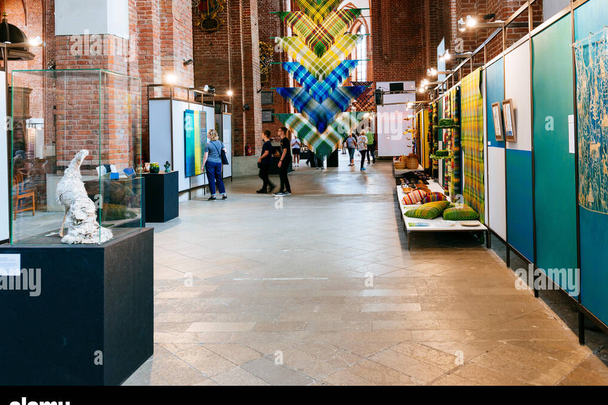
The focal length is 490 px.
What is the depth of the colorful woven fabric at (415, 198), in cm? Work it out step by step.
Edge pixels: (402, 198), (426, 195)
Actual size ≈ 34.1 cm
Size in the image = sqrt((426 - 402)^2 + (198 - 195)^2) = 24 px
Distance from the camera = focal length * actual size / size in the image = 490 * 34.1 / 24 = 696.2 cm
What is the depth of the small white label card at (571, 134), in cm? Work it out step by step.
Edge pixels: (571, 114), (571, 153)
Actual size ≈ 24.7 cm
Size in the image = 153 - 114 = 39 px
Distance from the camera = focal length * actual size / size in the image = 490 * 24.7 / 39 = 310.3 cm
